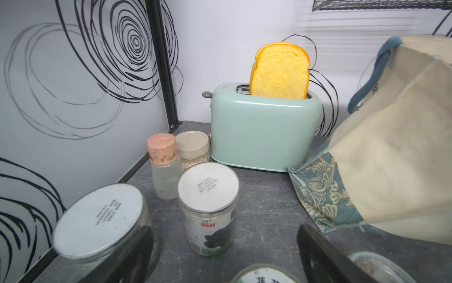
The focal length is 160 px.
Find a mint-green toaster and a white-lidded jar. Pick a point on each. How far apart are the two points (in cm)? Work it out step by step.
Mint-green toaster: at (262, 131), depth ≈ 31.4 cm
White-lidded jar: at (209, 185), depth ≈ 21.0 cm
Difference across the image ≈ 12.1 cm
Depth difference = 31.4 - 21.0 = 10.4 cm
Total distance = √(difference across the image² + depth difference²) = √(12.1² + 10.4²) = 16.0 cm
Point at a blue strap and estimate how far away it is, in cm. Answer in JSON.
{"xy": [393, 42], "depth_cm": 21.2}
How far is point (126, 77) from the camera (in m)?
0.409
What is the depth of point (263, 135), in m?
0.318
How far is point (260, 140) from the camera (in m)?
0.324
